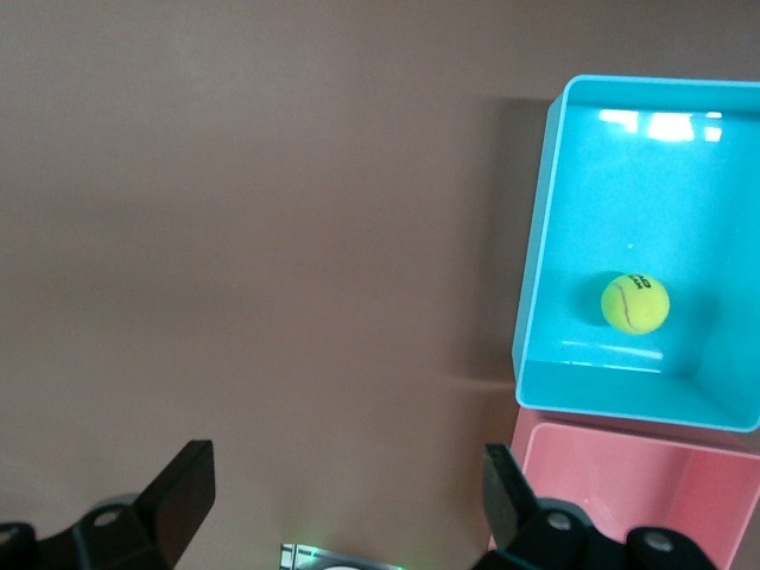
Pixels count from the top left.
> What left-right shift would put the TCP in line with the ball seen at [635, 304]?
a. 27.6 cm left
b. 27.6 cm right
b
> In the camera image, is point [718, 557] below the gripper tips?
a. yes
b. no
a
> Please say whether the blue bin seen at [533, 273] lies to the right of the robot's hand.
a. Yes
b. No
a
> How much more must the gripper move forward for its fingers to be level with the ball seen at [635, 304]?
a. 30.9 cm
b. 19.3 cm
a
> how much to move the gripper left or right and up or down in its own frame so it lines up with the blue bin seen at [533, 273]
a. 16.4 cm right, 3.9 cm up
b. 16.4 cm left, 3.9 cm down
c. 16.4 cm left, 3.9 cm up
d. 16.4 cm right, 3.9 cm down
a
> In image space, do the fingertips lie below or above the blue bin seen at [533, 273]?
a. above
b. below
b
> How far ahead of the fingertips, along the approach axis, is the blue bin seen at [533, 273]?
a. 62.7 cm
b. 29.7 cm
b
